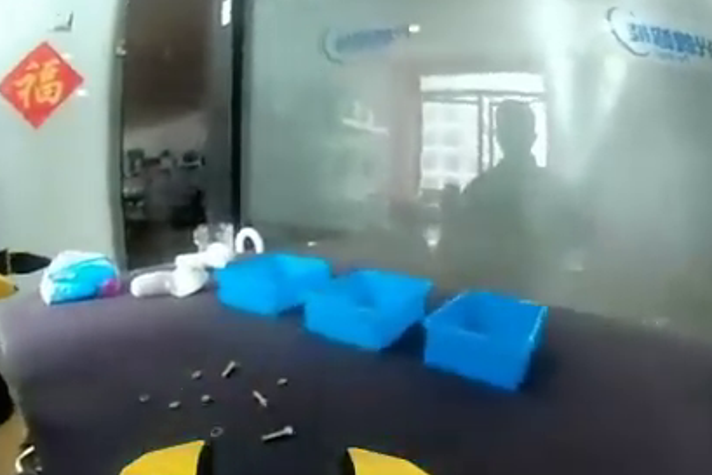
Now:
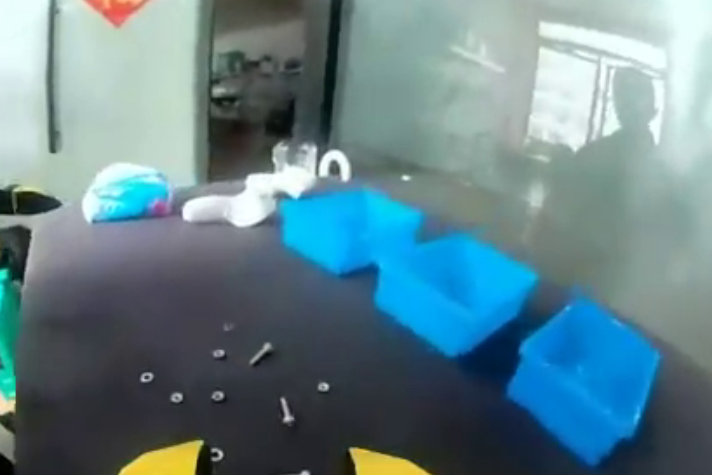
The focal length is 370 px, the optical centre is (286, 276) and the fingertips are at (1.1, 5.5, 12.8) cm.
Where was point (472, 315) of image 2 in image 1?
[385, 315]
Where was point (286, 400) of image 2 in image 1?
[258, 392]
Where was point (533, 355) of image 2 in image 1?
[436, 325]
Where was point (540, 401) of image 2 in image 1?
[451, 356]
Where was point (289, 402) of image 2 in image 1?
[261, 393]
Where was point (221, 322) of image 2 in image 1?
[187, 367]
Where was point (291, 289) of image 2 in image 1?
[238, 331]
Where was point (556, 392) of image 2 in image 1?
[461, 344]
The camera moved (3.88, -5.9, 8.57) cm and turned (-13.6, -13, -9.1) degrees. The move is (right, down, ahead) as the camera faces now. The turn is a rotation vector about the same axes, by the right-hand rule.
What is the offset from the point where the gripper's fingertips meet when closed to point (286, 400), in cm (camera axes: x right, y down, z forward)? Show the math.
In image 1: (258, 392)
Lens distortion: small
With the camera's turn undone = (258, 392) rotated by (13.6, 13, 9.1) degrees = (331, 302)
Shift in y = 302 − 400 = -98 px
Pixels from centre = 302 − 276 = 26 px
Depth = (focal length × move down − pixels from centre × move ahead) ÷ shift = (370 × (-5.9) − 26 × 8.57) ÷ (-98) = (-2183 − 222.82) ÷ (-98) = -2405.82 ÷ (-98) = 24.5 cm
Right of the camera ≈ 0.0 cm
Down from the camera ≈ 8.5 cm
From the fingertips = (right, down, depth) − fingertips = (0.0, 8.5, 24.5) − (1.1, 5.5, 12.8) = (-1.1, 3.0, 11.7) cm
Between the fingers? no
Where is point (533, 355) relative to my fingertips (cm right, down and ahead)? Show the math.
In image 1: (436, 325)
Lens distortion: too large to triangulate
Estimated depth ≈ 23.2 cm
Right of the camera ≈ 18.8 cm
Down from the camera ≈ 6.0 cm
From the fingertips = (right, down, depth) − fingertips = (18.8, 6.0, 23.2) − (1.1, 5.5, 12.8) = (17.7, 0.5, 10.4) cm
Between the fingers? no
